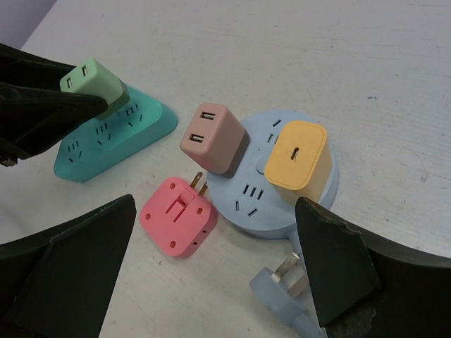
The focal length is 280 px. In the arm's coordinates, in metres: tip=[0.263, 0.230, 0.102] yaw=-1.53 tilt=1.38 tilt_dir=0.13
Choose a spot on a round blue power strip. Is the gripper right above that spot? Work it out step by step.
Round blue power strip: at (261, 204)
Spot straight below the gripper: (249, 230)
Gap right in the image ≈ 0.010 m
Gap up in the image ≈ 0.018 m
Image right, in the arm's axes = (cos(yaw), sin(yaw)) = (cos(-1.53), sin(-1.53)) = (0.041, -0.999)
Image up, in the arm's axes = (-sin(yaw), cos(yaw)) = (0.999, 0.041)
Move = gap right × image right + gap up × image up = 0.010 × (0.041, -0.999) + 0.018 × (0.999, 0.041) = (0.018, -0.009) m
Goal = tip + move = (0.263, 0.230) + (0.018, -0.009) = (0.281, 0.221) m
Length of the move = √(0.018² + (-0.009)²) = 0.02012 m
Lined up (within 0.02 m)? 0.02012 ≥ 0.02, so no
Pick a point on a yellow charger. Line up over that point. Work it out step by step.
Yellow charger: at (296, 162)
Spot straight below the gripper: (249, 230)
Gap right in the image ≈ 0.043 m
Gap up in the image ≈ 0.024 m
Image right, in the arm's axes = (cos(yaw), sin(yaw)) = (cos(-1.53), sin(-1.53)) = (0.041, -0.999)
Image up, in the arm's axes = (-sin(yaw), cos(yaw)) = (0.999, 0.041)
Move = gap right × image right + gap up × image up = 0.043 × (0.041, -0.999) + 0.024 × (0.999, 0.041) = (0.026, -0.042) m
Goal = tip + move = (0.263, 0.230) + (0.026, -0.042) = (0.289, 0.188) m
Length of the move = √(0.026² + (-0.042)²) = 0.049 m
Lined up before moving (within 0.02 m)? 0.049 ≥ 0.02, so no
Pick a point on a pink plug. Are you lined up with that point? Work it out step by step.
Pink plug: at (177, 217)
Spot straight below the gripper: (249, 230)
Gap right in the image ≈ -0.070 m
Gap up in the image ≈ 0.022 m
Image right, in the arm's axes = (cos(yaw), sin(yaw)) = (cos(-1.53), sin(-1.53)) = (0.041, -0.999)
Image up, in the arm's axes = (-sin(yaw), cos(yaw)) = (0.999, 0.041)
Move = gap right × image right + gap up × image up = -0.070 × (0.041, -0.999) + 0.022 × (0.999, 0.041) = (0.019, 0.071) m
Goal = tip + move = (0.263, 0.230) + (0.019, 0.071) = (0.282, 0.301) m
Length of the move = √(0.019² + 0.071²) = 0.073 m
Lined up (within 0.02 m)? 0.073 ≥ 0.02, so no
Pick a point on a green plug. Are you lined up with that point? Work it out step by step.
Green plug: at (92, 84)
Spot straight below the gripper: (249, 230)
Gap right in the image ≈ -0.112 m
Gap up in the image ≈ 0.119 m
Image right, in the arm's axes = (cos(yaw), sin(yaw)) = (cos(-1.53), sin(-1.53)) = (0.041, -0.999)
Image up, in the arm's axes = (-sin(yaw), cos(yaw)) = (0.999, 0.041)
Move = gap right × image right + gap up × image up = -0.112 × (0.041, -0.999) + 0.119 × (0.999, 0.041) = (0.114, 0.117) m
Goal = tip + move = (0.263, 0.230) + (0.114, 0.117) = (0.377, 0.347) m
Length of the move = √(0.114² + 0.117²) = 0.163 m
Lined up (within 0.02 m)? 0.163 ≥ 0.02, so no
